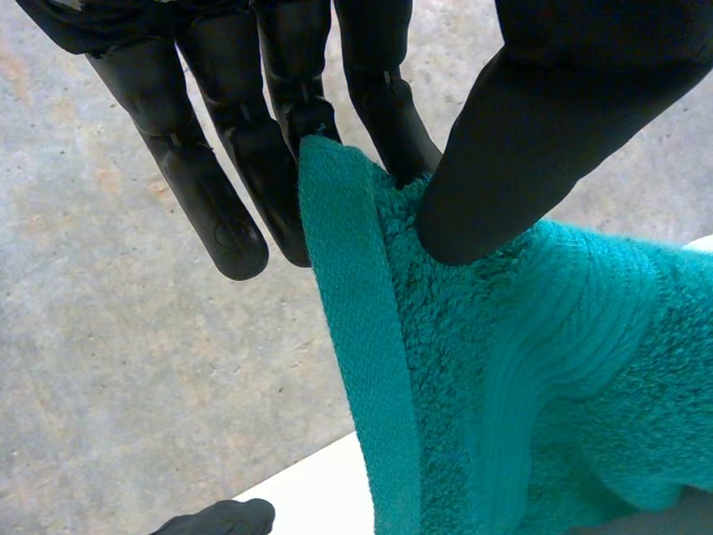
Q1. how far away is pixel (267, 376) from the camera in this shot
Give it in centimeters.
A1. 59.1 cm

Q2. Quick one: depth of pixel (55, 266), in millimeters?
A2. 520 mm

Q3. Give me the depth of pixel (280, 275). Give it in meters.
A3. 0.602 m

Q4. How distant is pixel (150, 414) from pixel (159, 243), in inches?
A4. 8.5 in

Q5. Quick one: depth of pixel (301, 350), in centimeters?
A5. 60.7 cm

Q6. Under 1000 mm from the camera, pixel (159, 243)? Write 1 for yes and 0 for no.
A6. 1

